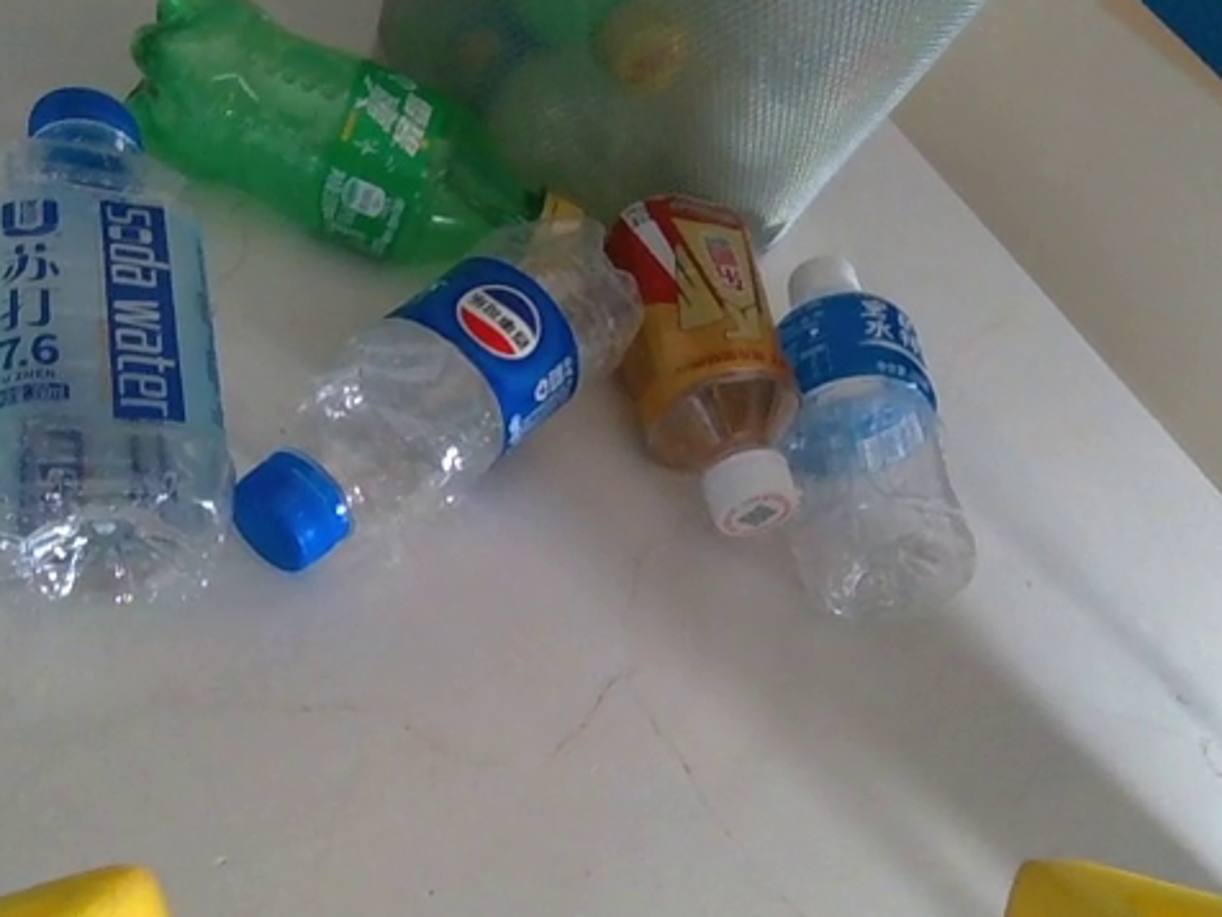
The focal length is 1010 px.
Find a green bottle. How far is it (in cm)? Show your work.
Location: (370, 157)
Opposite edges: (297, 221), (373, 64)
Apparent span = √((373 − 297)² + (221 − 64)²) = 174 px
True span ≈ 5.8 cm
Distance = focal length × true span ÷ apparent span = 1010 × 5.8 ÷ 174 = 33.7 cm
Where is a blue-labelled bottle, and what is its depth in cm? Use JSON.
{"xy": [101, 463], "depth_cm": 22.4}
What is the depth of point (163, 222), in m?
0.268
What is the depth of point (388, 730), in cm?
27.7
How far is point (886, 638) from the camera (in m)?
0.385
